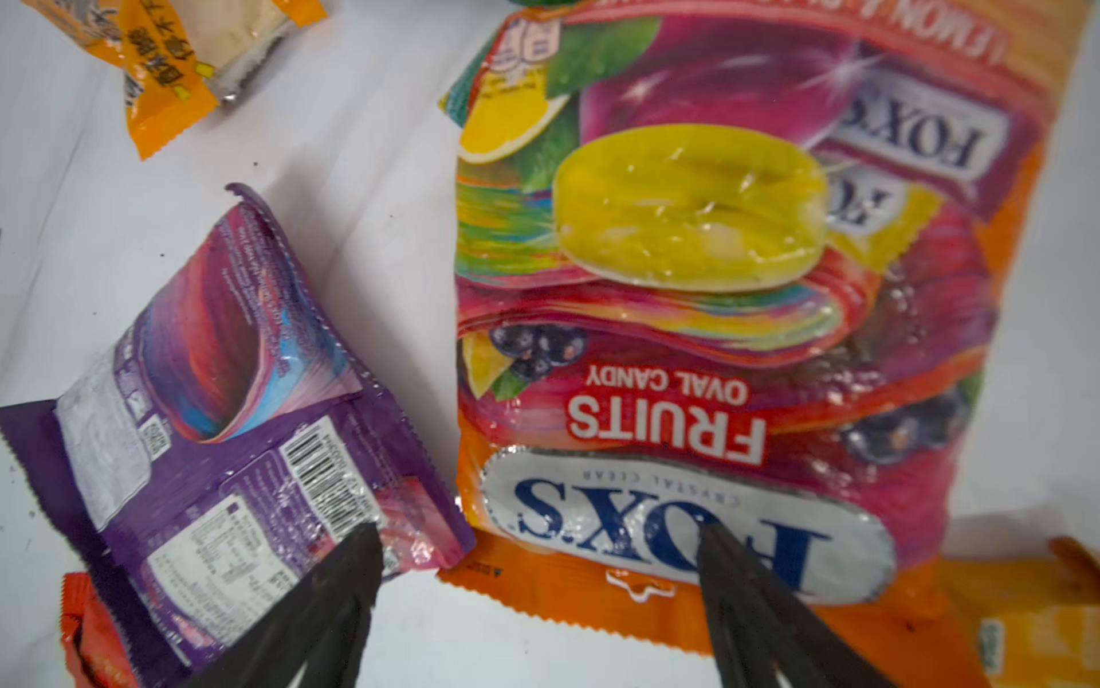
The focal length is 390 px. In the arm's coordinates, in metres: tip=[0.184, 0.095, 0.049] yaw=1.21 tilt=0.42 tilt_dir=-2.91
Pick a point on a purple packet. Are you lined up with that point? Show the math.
Purple packet: pixel (238, 417)
Spot straight below the gripper: (542, 516)
Gap right in the picture ≈ -0.096 m
Gap up in the picture ≈ 0.020 m
Picture right, in the arm's axes = (cos(yaw), sin(yaw)) = (cos(1.21), sin(1.21)) = (0.353, 0.936)
Picture up, in the arm's axes = (-sin(yaw), cos(yaw)) = (-0.936, 0.353)
Move = gap right · picture right + gap up · picture up = -0.096 · (0.353, 0.936) + 0.020 · (-0.936, 0.353) = (-0.053, -0.083) m
Target = tip + move = (0.184, 0.095) + (-0.053, -0.083) = (0.131, 0.012) m
Length of the move = √((-0.053)² + (-0.083)²) = 0.098 m
Lined up (within 0.02 m)? 0.098 ≥ 0.02, so no
